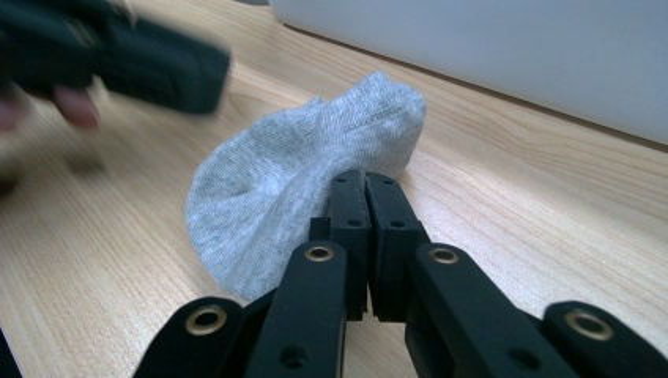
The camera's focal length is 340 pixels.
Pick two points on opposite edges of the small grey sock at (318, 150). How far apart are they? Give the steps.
Physical span: about 7.5 cm
Opposite edges: (201, 259), (391, 84)
Apparent span = sqrt((391 - 201)^2 + (259 - 84)^2) = 258 px
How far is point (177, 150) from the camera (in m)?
0.175
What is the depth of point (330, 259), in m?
0.067
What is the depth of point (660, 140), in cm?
13.1
